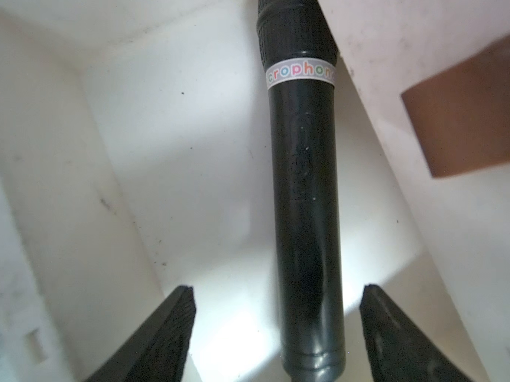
what's the forward distance to the black microphone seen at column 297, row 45 from the fingertips along the approach axis
(in cm) Answer in a sentence.

The forward distance from the fingertips along the gripper's pointing direction to the black microphone is 6.6 centimeters.

teleop check: sideways distance from claw to the black microphone? (in cm) Answer in a sentence.

To line the gripper up with the black microphone, it needs to move 0.6 centimeters right.

which way in the cam pic up or down so the jaws face the black microphone
Answer in a sentence.

In the wrist camera image, pointing straight at the black microphone requires the gripper to move up.

